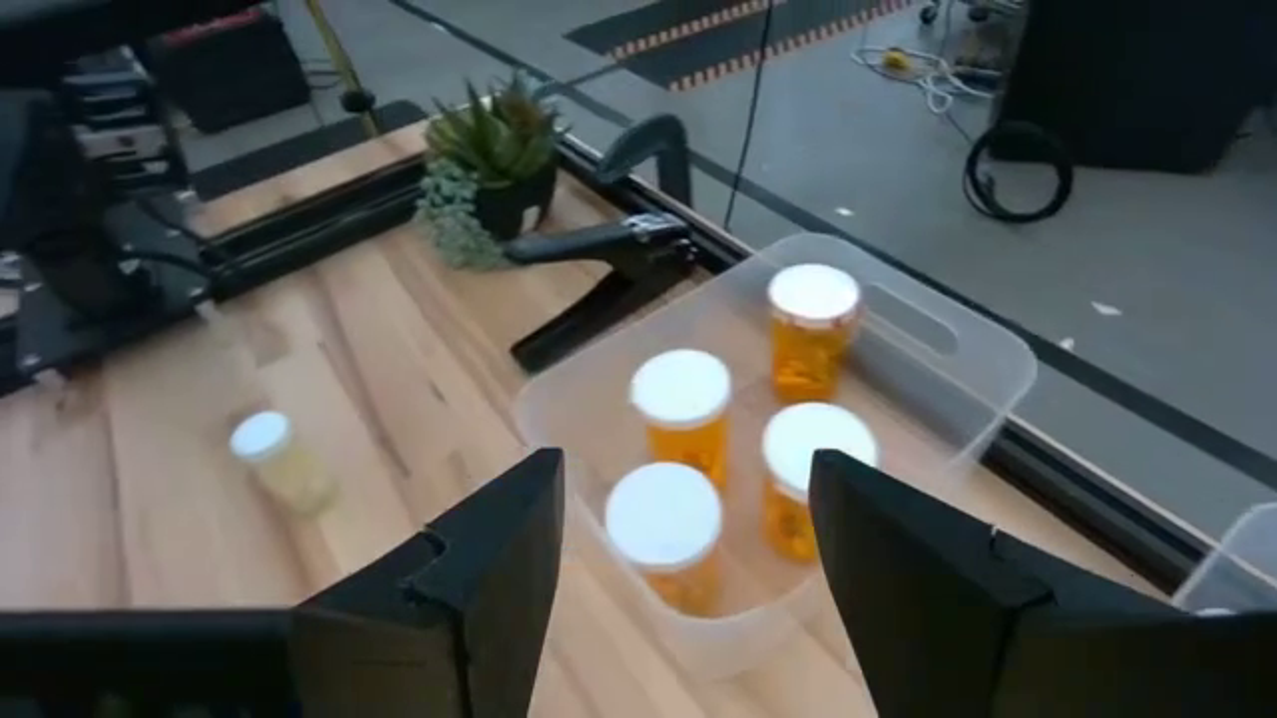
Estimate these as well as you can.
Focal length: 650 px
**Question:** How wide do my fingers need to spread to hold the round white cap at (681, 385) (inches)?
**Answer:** 1.7 inches

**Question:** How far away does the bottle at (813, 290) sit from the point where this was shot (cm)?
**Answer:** 33.3 centimetres

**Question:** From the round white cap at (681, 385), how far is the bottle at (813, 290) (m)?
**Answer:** 0.095 metres

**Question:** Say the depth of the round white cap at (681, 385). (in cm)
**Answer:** 29.1 centimetres

